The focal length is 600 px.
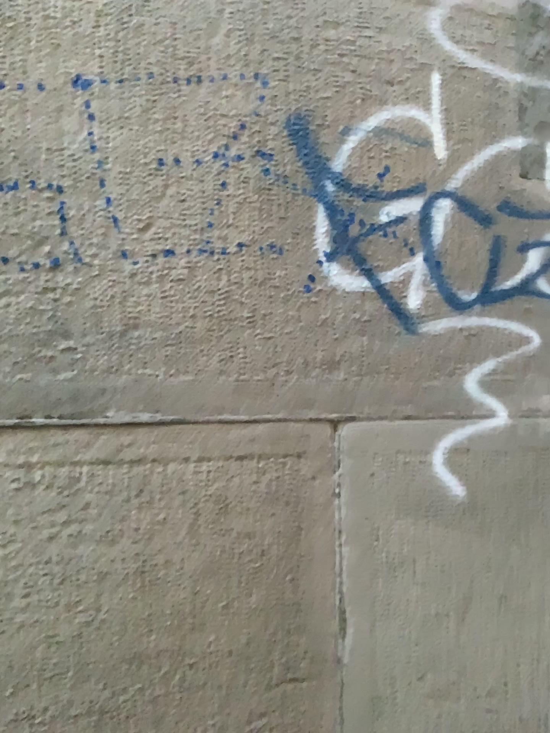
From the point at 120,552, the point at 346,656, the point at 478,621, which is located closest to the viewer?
the point at 120,552

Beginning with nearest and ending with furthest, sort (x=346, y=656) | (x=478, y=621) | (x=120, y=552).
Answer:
(x=120, y=552) < (x=346, y=656) < (x=478, y=621)

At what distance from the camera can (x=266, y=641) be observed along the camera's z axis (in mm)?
1093

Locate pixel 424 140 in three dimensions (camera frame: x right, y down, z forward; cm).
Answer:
(30, -44, 121)

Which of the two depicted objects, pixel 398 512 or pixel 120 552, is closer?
pixel 120 552

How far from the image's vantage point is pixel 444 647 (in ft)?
3.88

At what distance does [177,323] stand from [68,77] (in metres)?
0.46

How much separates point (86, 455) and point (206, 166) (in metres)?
0.56

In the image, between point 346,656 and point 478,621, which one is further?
point 478,621

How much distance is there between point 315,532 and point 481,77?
98 cm

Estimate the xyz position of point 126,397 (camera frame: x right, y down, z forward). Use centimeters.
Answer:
(-26, 7, 105)

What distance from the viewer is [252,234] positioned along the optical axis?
1115mm

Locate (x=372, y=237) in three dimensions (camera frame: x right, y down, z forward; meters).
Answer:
(0.19, -0.24, 1.18)

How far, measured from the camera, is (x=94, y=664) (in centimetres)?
101

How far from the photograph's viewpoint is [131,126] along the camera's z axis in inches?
42.0

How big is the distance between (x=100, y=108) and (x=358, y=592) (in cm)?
100

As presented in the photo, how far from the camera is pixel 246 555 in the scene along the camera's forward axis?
1.09 meters

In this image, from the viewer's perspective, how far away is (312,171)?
115 centimetres

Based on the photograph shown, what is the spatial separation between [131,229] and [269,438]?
45cm

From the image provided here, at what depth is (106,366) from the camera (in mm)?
1044

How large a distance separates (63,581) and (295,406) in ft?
1.63

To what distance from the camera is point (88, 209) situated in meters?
1.04

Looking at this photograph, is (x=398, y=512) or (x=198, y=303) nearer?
(x=198, y=303)
